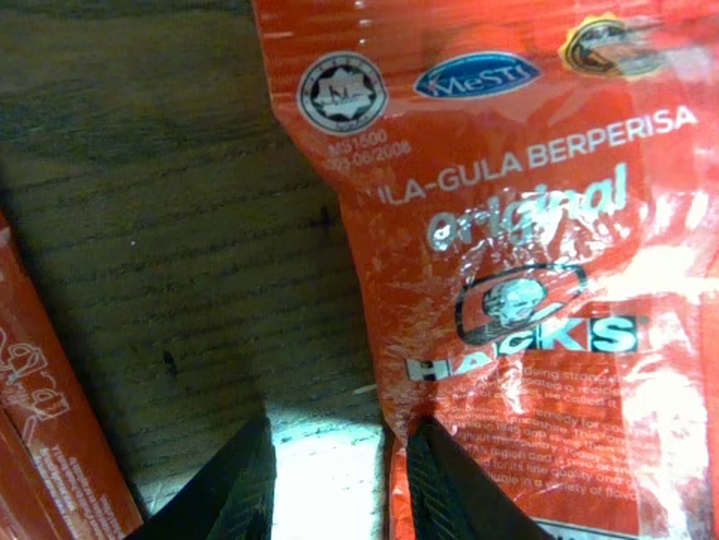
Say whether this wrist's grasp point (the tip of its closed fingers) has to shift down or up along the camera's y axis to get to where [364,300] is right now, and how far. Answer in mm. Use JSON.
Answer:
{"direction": "up", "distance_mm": 29}

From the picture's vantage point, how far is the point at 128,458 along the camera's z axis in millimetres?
88

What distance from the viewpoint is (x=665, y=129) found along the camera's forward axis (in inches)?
2.91

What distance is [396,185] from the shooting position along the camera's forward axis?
74mm

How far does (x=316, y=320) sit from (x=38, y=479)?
5.3cm

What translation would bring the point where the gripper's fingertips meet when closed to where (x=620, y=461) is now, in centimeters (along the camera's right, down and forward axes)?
(5.7, 0.4, 0.2)

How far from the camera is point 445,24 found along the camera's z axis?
76 millimetres

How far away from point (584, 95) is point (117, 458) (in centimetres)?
9.9

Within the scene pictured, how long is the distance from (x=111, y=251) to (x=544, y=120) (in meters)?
0.071

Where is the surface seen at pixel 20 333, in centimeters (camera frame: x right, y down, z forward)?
(-5.2, 1.0, 7.2)

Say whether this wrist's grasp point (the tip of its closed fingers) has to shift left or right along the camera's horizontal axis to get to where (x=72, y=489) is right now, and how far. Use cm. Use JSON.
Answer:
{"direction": "left", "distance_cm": 4.2}

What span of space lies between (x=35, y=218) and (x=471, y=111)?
70 millimetres

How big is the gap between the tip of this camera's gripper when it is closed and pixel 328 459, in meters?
0.007

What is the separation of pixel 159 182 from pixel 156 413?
42 mm

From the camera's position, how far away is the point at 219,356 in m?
0.088

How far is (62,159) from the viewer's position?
7.4 cm

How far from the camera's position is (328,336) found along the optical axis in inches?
3.68

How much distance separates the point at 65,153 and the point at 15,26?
0.062 feet

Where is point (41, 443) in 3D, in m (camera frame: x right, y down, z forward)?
(-0.051, 0.028, 0.076)

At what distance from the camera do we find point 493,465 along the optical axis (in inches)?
3.80

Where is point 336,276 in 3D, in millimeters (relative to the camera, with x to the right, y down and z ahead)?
(-4, 1, 91)

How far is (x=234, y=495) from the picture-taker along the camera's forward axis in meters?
0.068
